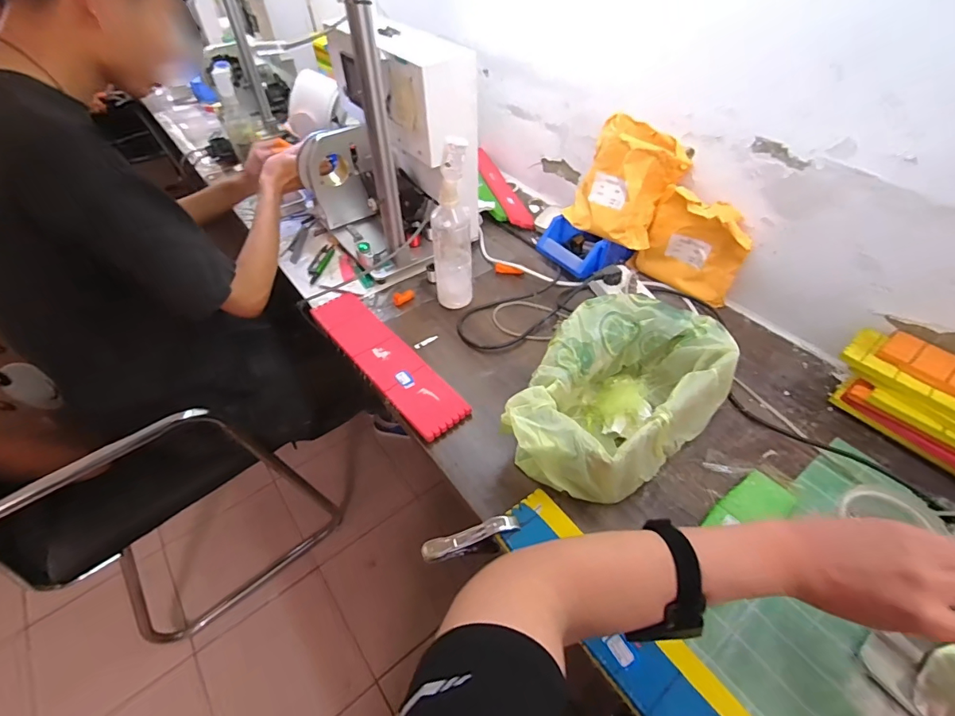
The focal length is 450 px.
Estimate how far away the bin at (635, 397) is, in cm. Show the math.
Edges: (678, 307), (553, 489)
Actual size ≈ 28.7 cm
Size in the image = √((678 − 553)² + (489 − 307)²) = 221 px
Depth = focal length × actual size / size in the image = 450 × 28.7 / 221 = 58.4 cm
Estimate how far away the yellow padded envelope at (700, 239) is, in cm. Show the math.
Edges: (651, 223), (743, 265)
Actual size ≈ 17.0 cm
Size in the image = √((743 − 651)² + (265 − 223)²) = 101 px
Depth = focal length × actual size / size in the image = 450 × 17.0 / 101 = 75.7 cm
